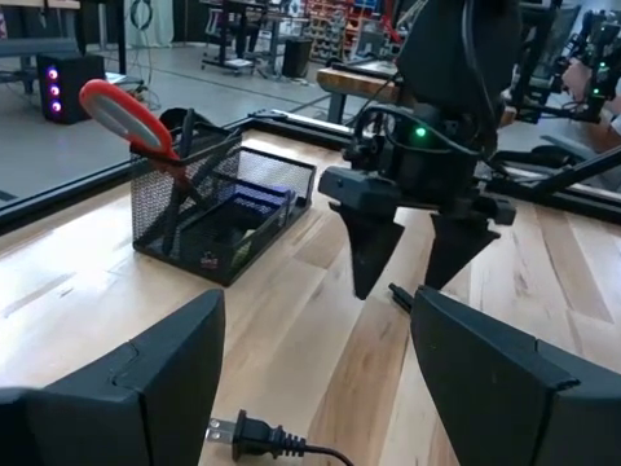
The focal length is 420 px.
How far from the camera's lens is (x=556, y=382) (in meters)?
0.062

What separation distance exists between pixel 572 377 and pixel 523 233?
539mm

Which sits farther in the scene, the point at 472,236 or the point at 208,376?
the point at 472,236

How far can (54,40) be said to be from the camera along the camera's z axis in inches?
117.66

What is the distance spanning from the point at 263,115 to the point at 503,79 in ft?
1.944

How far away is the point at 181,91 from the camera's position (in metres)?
3.517

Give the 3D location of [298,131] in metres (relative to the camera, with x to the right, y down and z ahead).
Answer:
(-0.023, -0.183, 0.758)

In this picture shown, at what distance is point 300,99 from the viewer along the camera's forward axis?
3.936 m

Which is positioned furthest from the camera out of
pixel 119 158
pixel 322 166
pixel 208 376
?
pixel 119 158

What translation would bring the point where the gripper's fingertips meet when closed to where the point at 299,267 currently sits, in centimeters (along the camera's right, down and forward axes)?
(-1.5, 1.2, 28.4)

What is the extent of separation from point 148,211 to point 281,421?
0.212 m

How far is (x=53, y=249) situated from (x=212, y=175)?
153 millimetres

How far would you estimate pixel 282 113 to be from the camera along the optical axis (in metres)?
0.813

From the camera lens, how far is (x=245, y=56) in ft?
14.926

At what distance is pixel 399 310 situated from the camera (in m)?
0.363

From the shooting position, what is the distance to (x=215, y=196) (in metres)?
0.400

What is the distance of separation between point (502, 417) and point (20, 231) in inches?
16.64

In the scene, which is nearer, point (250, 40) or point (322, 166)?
point (322, 166)

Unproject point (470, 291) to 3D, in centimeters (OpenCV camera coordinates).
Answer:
(15.1, 5.6, 40.7)

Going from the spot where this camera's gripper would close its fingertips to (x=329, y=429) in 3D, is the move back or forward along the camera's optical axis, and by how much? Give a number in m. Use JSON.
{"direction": "forward", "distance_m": 0.137}

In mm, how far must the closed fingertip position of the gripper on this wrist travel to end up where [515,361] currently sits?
50

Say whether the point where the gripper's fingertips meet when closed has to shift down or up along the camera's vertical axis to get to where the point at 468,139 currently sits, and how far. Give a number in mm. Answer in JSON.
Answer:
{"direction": "up", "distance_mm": 78}

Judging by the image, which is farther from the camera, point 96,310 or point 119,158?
point 119,158

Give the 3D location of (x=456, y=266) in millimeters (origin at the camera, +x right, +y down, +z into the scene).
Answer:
(105, 24, 309)

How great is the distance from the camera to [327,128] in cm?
78.8

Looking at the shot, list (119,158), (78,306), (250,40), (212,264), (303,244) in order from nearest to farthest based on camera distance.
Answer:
(78,306)
(212,264)
(303,244)
(119,158)
(250,40)

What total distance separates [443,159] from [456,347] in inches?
7.98
